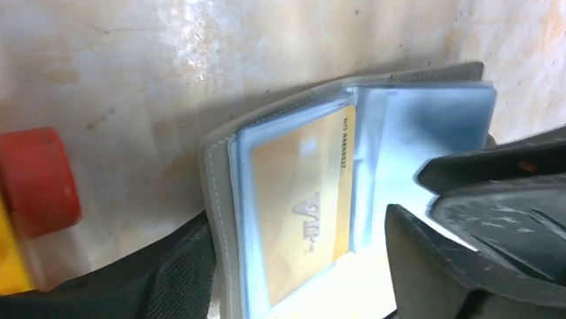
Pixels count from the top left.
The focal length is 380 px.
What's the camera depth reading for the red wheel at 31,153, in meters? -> ~0.088 metres
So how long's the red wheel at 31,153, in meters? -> ~0.026 metres
